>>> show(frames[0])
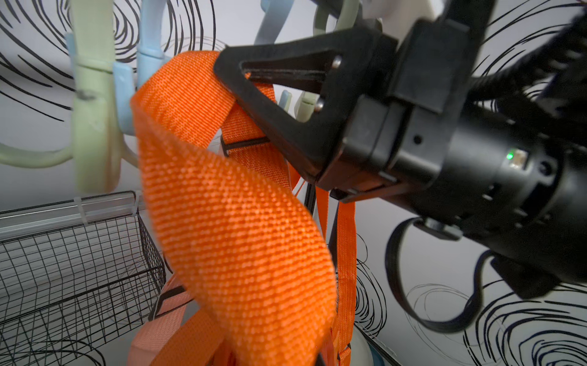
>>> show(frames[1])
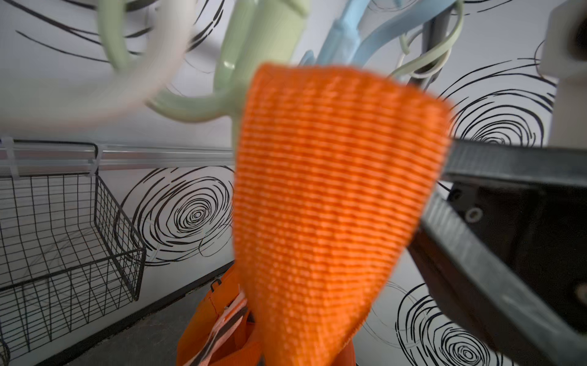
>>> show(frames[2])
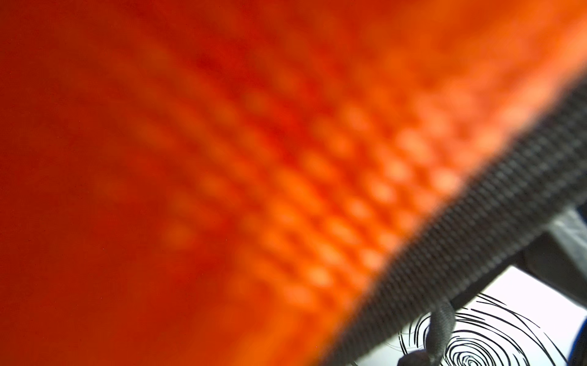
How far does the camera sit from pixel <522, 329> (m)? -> 0.444
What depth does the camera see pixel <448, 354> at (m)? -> 0.522
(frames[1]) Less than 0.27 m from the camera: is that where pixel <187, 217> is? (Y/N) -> N
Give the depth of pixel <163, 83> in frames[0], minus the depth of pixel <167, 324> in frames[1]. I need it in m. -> 0.020
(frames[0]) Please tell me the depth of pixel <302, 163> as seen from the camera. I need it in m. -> 0.095
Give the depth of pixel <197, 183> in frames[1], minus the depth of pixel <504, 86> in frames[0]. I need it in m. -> 0.410
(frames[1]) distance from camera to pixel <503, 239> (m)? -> 0.079
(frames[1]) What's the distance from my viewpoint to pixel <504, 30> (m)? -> 0.437
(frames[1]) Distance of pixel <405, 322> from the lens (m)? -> 0.087
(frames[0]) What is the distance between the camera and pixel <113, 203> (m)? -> 0.338
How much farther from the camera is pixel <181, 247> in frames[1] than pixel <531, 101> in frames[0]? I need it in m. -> 0.470
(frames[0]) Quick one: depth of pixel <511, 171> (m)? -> 0.076
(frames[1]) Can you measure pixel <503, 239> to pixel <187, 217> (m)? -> 0.562
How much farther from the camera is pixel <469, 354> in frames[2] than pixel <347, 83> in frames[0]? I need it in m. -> 0.412
